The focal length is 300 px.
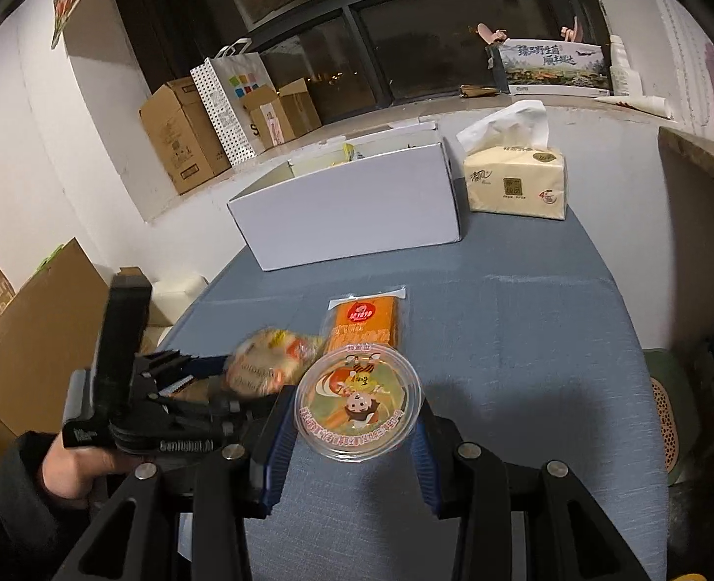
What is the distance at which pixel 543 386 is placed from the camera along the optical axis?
6.68 inches

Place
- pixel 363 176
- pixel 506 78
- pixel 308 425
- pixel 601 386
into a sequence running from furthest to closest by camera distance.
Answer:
pixel 506 78
pixel 363 176
pixel 601 386
pixel 308 425

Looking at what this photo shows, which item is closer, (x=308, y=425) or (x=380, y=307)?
(x=308, y=425)

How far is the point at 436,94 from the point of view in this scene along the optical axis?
2.755 ft

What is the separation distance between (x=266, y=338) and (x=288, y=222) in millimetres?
165

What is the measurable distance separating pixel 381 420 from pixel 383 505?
106 mm

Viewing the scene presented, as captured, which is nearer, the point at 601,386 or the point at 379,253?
the point at 601,386

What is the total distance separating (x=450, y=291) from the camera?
0.906 feet

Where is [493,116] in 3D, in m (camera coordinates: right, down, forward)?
(0.171, -0.222, 0.307)

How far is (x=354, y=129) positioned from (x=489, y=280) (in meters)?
0.455

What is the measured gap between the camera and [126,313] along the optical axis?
13.2 cm

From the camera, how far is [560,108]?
346 millimetres

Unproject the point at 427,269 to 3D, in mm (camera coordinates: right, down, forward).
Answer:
(74, -22, 315)

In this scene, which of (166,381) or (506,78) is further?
(506,78)

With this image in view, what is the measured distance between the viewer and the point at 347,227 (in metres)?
0.360

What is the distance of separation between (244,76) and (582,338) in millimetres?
1148

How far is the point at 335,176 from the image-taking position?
0.320m

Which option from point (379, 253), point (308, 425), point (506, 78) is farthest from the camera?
point (506, 78)

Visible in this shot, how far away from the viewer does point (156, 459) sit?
138 millimetres

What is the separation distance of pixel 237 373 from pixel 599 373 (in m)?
0.293

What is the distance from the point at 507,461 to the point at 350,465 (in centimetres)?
10.0

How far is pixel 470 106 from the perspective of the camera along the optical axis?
465 mm

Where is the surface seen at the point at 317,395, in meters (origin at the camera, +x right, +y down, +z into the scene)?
(-0.013, 0.034, 0.094)
